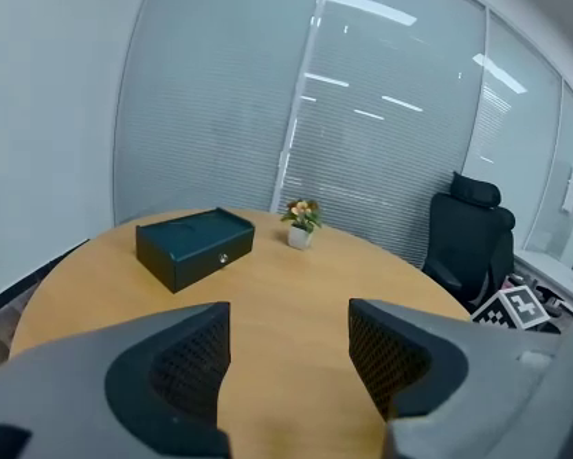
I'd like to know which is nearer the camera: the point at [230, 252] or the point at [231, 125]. The point at [230, 252].
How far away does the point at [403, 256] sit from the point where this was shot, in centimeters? 127.6 centimeters.
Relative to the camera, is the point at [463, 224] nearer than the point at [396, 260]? No.
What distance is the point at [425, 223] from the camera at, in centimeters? 118.2 centimeters.
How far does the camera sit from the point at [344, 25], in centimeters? 76.3 centimeters.
